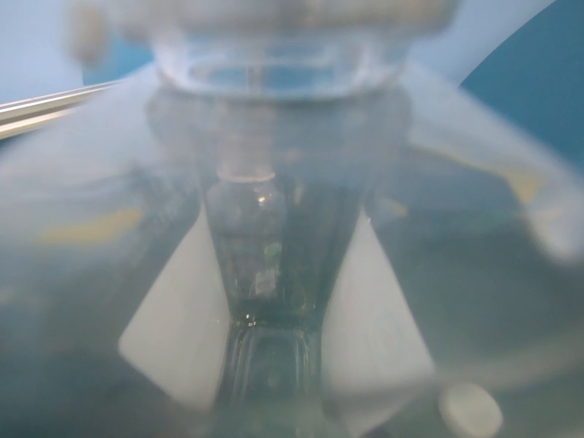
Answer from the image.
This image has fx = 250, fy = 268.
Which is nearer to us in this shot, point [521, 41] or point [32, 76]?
point [32, 76]
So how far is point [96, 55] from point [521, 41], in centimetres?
67.2 cm
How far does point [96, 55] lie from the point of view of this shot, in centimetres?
36.7 cm
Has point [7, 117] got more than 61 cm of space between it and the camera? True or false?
false
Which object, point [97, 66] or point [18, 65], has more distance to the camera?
point [97, 66]
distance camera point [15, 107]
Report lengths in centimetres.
28.2 cm
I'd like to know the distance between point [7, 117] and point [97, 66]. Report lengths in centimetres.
15.4 cm
